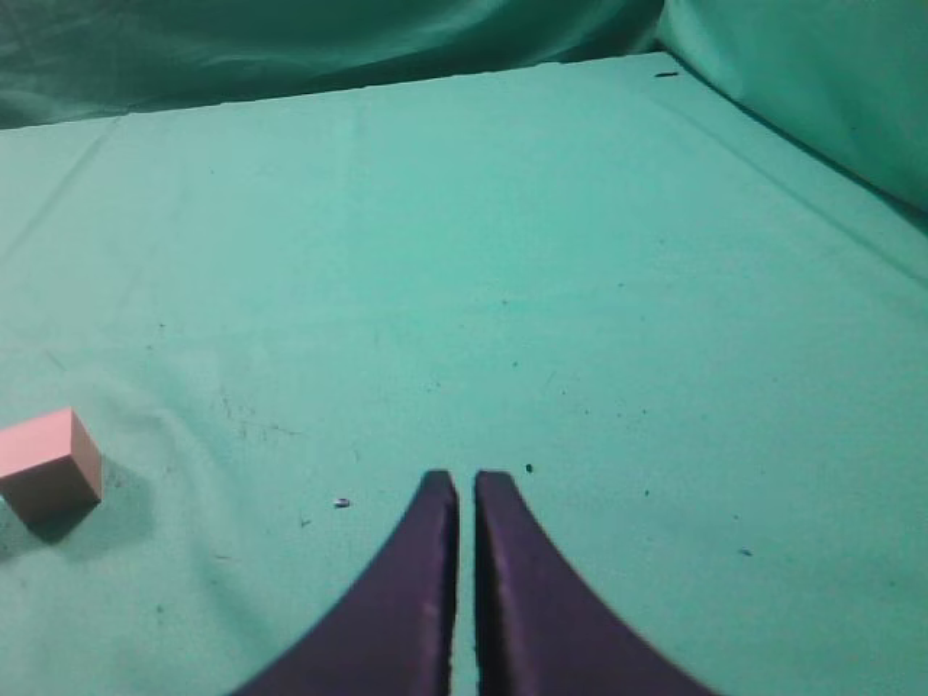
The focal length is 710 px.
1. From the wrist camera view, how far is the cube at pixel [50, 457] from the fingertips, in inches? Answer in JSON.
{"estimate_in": 8.7}
